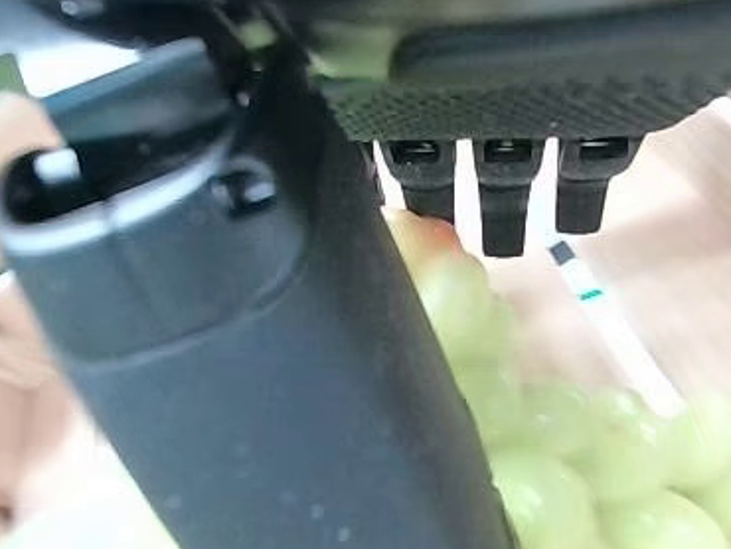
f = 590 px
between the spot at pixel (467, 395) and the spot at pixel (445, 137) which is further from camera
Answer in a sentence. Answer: From the camera's viewpoint, the farther of the spot at pixel (467, 395) and the spot at pixel (445, 137) is the spot at pixel (467, 395).
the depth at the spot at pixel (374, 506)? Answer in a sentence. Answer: The spot at pixel (374, 506) appears at a camera distance of 6.8cm.
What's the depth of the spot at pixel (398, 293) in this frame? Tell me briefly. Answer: The depth at the spot at pixel (398, 293) is 6.6cm.
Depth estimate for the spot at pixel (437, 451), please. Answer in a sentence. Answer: From where the picture was taken, the spot at pixel (437, 451) is about 6.9cm away.
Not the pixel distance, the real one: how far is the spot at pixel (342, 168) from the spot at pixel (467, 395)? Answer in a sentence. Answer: A string stretched from the spot at pixel (342, 168) to the spot at pixel (467, 395) would measure 8.1cm.
